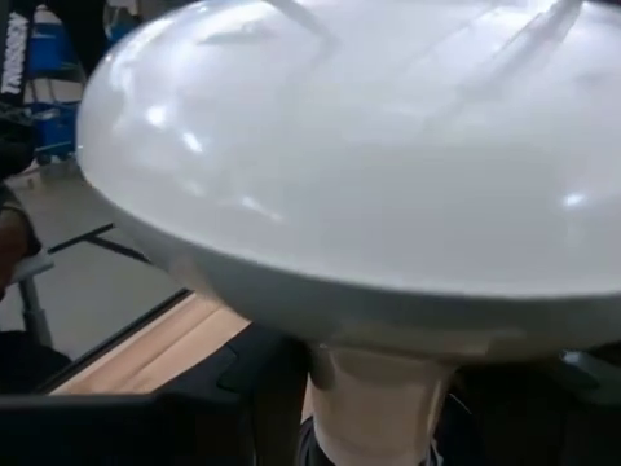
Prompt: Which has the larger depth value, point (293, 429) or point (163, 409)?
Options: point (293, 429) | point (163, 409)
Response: point (293, 429)

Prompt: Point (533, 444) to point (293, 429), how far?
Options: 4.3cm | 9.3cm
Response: 4.3cm

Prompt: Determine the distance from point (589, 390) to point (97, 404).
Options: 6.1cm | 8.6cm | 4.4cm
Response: 6.1cm

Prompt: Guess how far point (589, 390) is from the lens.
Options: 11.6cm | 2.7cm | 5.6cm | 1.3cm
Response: 5.6cm

